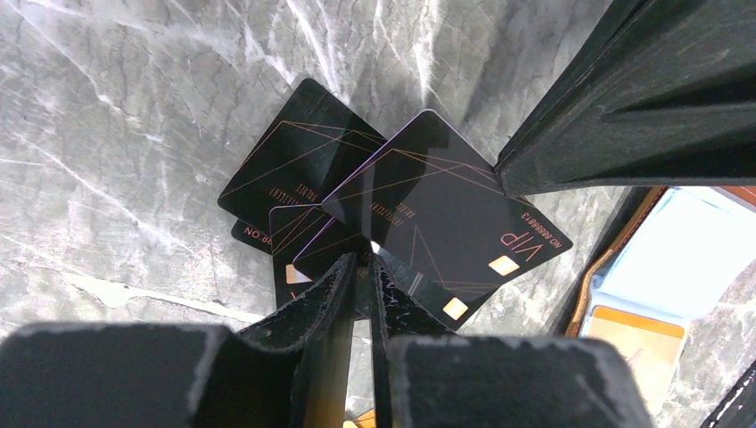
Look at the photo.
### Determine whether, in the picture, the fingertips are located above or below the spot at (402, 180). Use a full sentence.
In the picture, the fingertips are below the spot at (402, 180).

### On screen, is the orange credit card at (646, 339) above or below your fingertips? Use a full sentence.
In the image, the orange credit card at (646, 339) is below the fingertips.

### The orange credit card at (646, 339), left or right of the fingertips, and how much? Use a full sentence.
Centering the tool tip on the orange credit card at (646, 339) calls for a sideways translation of 16.0 cm right.

